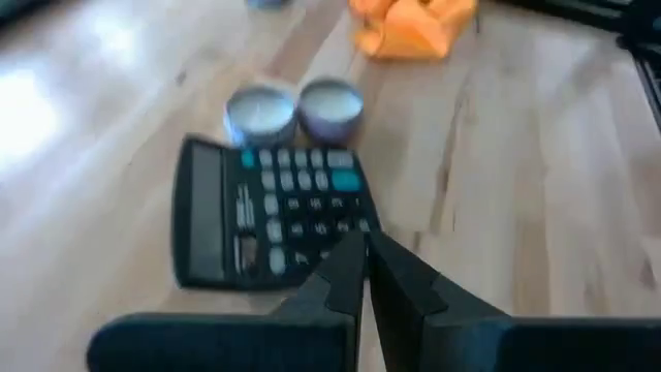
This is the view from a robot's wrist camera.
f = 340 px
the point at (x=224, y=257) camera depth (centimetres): 21.9
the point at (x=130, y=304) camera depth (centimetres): 22.7
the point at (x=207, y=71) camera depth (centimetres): 37.1
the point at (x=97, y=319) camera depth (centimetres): 21.8
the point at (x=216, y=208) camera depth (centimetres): 23.7
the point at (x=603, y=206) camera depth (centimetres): 33.2
